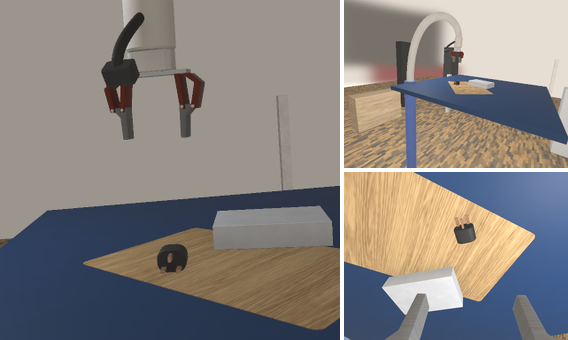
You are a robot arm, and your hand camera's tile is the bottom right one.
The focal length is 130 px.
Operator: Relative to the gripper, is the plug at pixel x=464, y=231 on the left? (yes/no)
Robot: Yes
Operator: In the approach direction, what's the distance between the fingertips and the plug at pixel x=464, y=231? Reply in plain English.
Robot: The along-axis distance from the fingertips to the plug at pixel x=464, y=231 works out to 158 mm.
